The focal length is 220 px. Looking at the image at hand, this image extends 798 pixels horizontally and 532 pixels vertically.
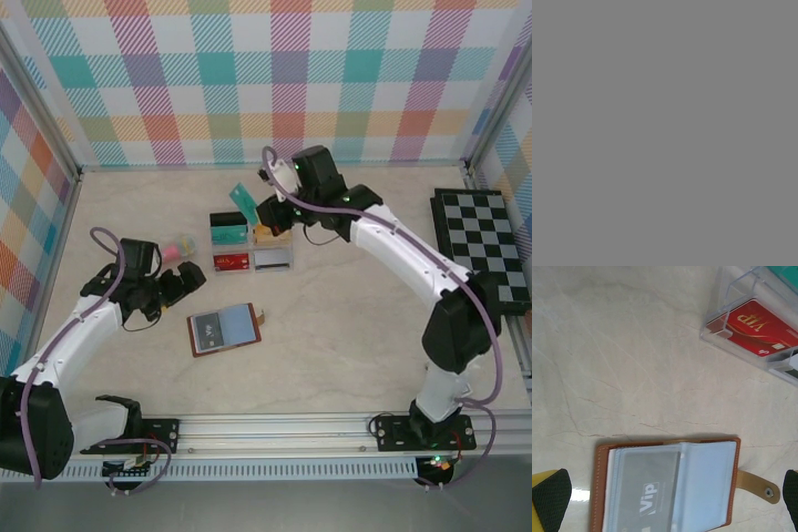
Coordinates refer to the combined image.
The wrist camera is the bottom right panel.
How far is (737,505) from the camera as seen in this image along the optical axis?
0.866 feet

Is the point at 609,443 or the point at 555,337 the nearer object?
the point at 555,337

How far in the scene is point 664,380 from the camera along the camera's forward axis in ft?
0.64

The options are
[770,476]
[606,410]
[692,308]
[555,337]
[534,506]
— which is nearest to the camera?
[534,506]

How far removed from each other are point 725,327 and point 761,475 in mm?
198

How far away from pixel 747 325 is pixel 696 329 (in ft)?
0.15

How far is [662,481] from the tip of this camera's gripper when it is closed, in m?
0.11

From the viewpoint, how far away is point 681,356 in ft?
0.65

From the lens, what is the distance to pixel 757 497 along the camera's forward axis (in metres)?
0.28

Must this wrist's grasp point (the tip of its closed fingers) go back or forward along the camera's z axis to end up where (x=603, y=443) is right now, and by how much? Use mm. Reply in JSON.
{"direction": "forward", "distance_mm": 84}

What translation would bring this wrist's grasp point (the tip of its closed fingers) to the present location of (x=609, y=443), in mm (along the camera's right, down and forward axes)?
(-50, 0, 87)

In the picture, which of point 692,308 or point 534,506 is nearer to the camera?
point 534,506

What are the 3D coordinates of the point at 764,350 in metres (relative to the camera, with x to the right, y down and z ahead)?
(0.107, -0.052, 0.228)

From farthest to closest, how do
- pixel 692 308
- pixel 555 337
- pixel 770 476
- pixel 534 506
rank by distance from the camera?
pixel 770 476 > pixel 692 308 > pixel 555 337 > pixel 534 506

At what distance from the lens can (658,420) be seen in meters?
0.20

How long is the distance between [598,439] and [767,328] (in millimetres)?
174

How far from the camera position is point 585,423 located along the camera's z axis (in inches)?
6.63

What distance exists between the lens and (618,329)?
17.1 centimetres

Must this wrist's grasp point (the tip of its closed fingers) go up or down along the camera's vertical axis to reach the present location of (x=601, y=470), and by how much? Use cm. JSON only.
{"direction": "down", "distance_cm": 2.1}

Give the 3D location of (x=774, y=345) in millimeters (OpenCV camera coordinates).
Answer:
(112, -54, 216)

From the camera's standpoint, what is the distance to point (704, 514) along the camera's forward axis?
22.3cm

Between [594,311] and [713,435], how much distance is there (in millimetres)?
162

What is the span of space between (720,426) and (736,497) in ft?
0.32

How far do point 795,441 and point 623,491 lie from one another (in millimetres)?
260

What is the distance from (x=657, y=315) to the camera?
183 mm

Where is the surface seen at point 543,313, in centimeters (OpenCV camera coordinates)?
(-8.0, -5.7, 14.7)

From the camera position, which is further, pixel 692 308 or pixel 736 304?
pixel 692 308
